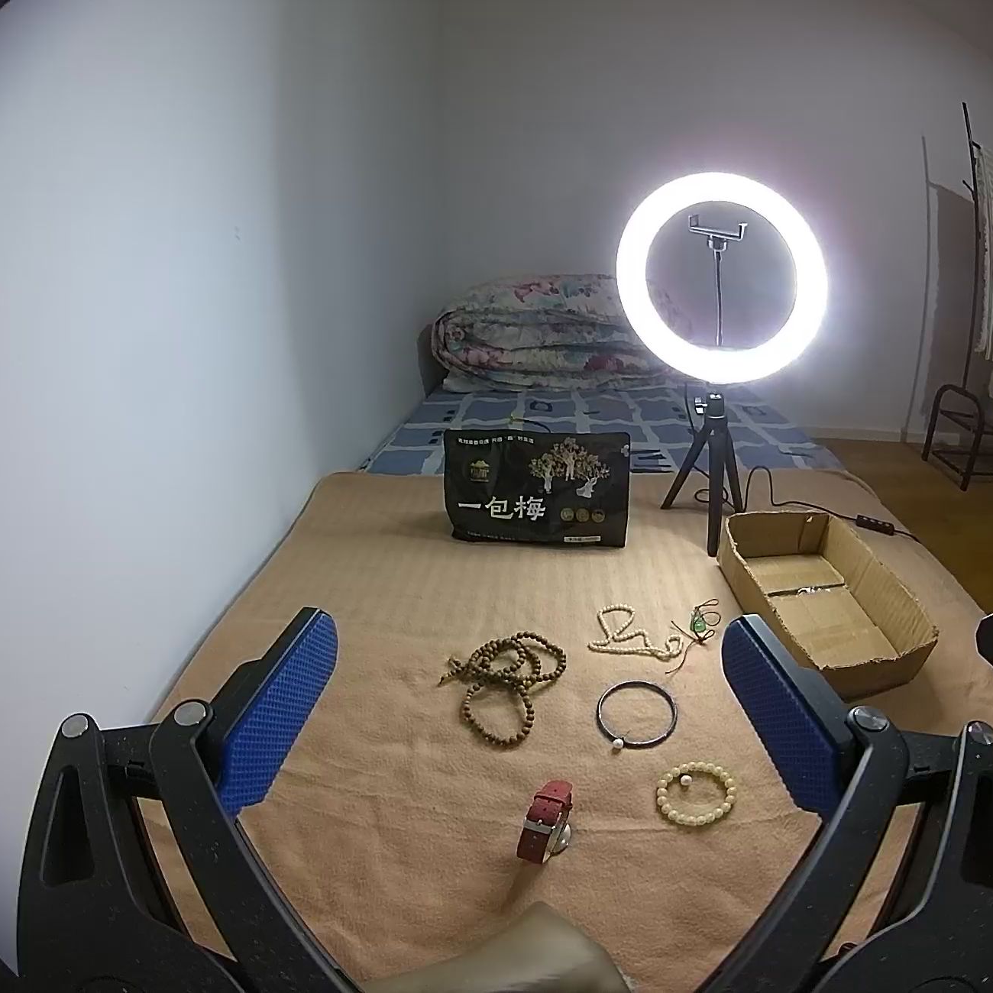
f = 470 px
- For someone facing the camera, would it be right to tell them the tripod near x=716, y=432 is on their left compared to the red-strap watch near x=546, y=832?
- Yes
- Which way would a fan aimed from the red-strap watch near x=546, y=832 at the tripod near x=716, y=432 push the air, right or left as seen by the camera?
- Right
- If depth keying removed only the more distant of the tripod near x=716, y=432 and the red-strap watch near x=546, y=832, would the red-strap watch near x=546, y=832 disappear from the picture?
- No
